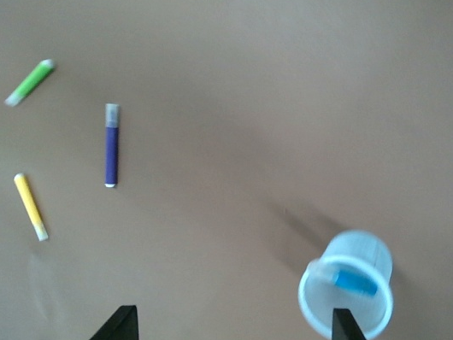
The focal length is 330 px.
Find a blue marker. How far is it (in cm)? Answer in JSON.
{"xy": [113, 108], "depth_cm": 50.3}
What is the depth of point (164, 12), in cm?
44.2
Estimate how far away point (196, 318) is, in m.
0.526
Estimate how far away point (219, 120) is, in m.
0.441
